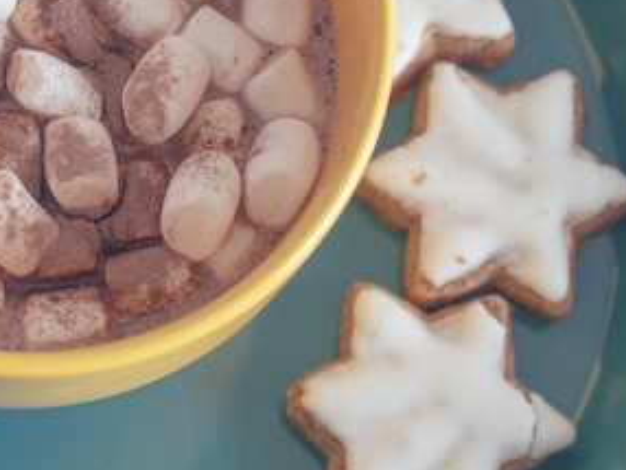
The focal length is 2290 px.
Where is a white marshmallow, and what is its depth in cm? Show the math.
Position in the image: (200, 204)
Opposite edges: (182, 256), (217, 154)
Apparent size = sqrt((217 - 182)^2 + (256 - 154)^2) = 108 px
Real size: about 1.6 cm
Distance from the camera = focal length * real size / apparent size = 2290 * 1.6 / 108 = 33.9 cm
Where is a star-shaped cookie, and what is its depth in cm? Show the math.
Position in the image: (495, 189)
Opposite edges: (395, 147), (598, 230)
Apparent size = sqrt((598 - 395)^2 + (230 - 147)^2) = 219 px
Real size: about 3.5 cm
Distance from the camera = focal length * real size / apparent size = 2290 * 3.5 / 219 = 36.6 cm
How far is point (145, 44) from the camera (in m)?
0.355
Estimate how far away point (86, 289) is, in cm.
33.8
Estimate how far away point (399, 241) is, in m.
0.372
